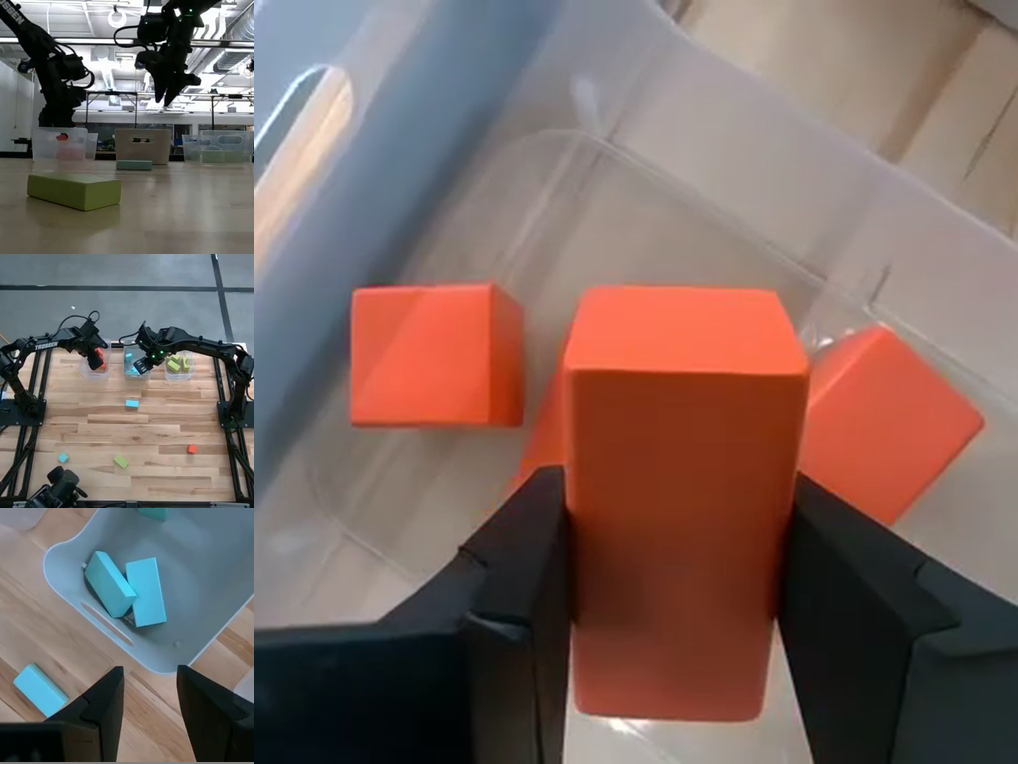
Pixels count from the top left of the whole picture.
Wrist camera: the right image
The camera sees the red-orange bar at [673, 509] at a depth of 8.8 cm.
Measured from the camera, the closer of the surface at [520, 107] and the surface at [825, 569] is the surface at [825, 569].
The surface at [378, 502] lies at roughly 17.3 cm from the camera.
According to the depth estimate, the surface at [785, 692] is 16.8 cm from the camera.
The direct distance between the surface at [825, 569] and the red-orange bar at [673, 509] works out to 2.0 cm.
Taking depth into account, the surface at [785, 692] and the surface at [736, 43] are 16.2 cm apart.
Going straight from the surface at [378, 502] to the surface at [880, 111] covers 16.0 cm.
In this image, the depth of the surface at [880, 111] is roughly 17.1 cm.
